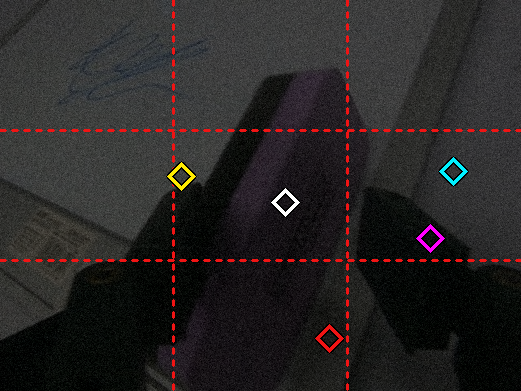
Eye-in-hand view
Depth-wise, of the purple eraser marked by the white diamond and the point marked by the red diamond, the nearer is the purple eraser marked by the white diamond.
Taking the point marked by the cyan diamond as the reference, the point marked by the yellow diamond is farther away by 1.5 in.
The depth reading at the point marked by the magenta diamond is 2.8 in.
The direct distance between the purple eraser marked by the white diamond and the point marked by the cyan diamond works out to 3.9 in.
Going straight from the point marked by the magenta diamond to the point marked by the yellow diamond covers 5.8 in.
